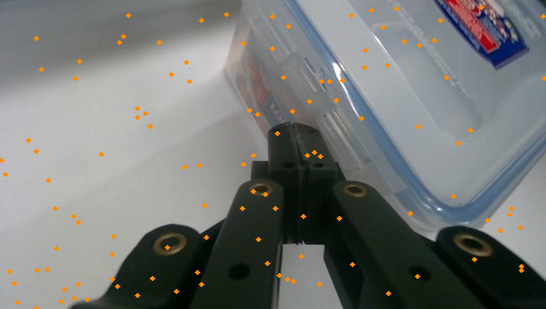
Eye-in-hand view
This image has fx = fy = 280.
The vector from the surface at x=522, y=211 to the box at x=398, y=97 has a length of 12.5 cm.
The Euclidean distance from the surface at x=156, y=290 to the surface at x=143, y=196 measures 7.1 cm.
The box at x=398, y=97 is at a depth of 19.7 cm.
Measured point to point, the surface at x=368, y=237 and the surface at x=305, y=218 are 2.8 cm apart.
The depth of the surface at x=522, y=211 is 20.3 cm.
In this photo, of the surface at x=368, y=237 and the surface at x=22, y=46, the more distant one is the surface at x=22, y=46.
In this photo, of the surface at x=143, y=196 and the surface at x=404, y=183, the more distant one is the surface at x=143, y=196.
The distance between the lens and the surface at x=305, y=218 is 8.6 cm.
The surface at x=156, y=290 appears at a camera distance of 5.0 cm.
